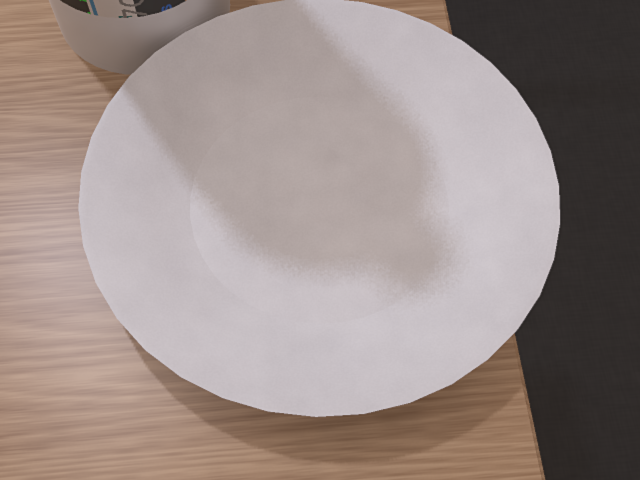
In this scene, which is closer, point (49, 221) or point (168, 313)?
point (168, 313)

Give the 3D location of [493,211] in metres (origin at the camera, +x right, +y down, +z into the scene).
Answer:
(0.076, -0.012, 0.341)

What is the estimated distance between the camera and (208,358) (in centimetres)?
30.1

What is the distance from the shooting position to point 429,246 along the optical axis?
1.120 ft

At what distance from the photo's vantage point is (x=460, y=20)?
150.5cm

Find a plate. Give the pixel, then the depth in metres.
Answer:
[319,207], 0.349 metres

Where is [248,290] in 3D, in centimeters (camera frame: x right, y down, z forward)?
(-3.0, 2.1, 33.0)

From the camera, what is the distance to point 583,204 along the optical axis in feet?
4.361

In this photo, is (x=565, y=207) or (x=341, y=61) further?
(x=565, y=207)

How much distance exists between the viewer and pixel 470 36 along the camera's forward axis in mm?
1488

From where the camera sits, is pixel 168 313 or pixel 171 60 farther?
pixel 171 60

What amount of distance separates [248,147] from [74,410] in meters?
0.138

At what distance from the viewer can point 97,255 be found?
314mm

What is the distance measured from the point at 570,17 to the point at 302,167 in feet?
4.333

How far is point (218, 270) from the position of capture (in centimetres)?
33.4

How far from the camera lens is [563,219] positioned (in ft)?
4.315

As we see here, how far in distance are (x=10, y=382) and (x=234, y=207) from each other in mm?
117

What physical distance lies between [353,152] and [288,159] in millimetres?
30
